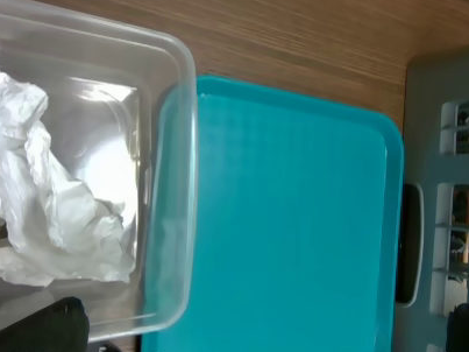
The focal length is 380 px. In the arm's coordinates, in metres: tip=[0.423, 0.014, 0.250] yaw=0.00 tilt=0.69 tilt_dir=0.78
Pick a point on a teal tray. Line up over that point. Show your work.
Teal tray: pixel (291, 241)
Where the gripper would land: (119, 229)
Error right in the image ~ 0.183 m
Error up in the image ~ -0.026 m
Image right, in the arm's axes = (cos(yaw), sin(yaw)) = (cos(0.00), sin(0.00)) = (1.000, 0.000)
Image up, in the arm's axes = (-sin(yaw), cos(yaw)) = (0.000, 1.000)
Move = error right * image right + error up * image up = 0.183 * (1.000, 0.000) + (-0.026) * (0.000, 1.000) = (0.183, -0.026) m
Goal = tip + move = (0.423, 0.014) + (0.183, -0.026) = (0.606, -0.012) m
Distance to move = sqrt(0.183**2 + (-0.026)**2) = 0.185 m
Lined up before moving (within 0.02 m)? 0.185 >= 0.02, so no
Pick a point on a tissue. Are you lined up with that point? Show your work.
Tissue: pixel (25, 208)
Where the gripper would land: (119, 229)
Error right in the image ~ -0.060 m
Error up in the image ~ 0.017 m
Image right, in the arm's axes = (cos(yaw), sin(yaw)) = (cos(0.00), sin(0.00)) = (1.000, 0.000)
Image up, in the arm's axes = (-sin(yaw), cos(yaw)) = (0.000, 1.000)
Move = error right * image right + error up * image up = -0.060 * (1.000, 0.000) + 0.017 * (0.000, 1.000) = (-0.060, 0.017) m
Goal = tip + move = (0.423, 0.014) + (-0.060, 0.017) = (0.363, 0.031) m
Distance to move = sqrt((-0.060)**2 + 0.017**2) = 0.062 m
Lined up (within 0.02 m)? 0.062 >= 0.02, so no
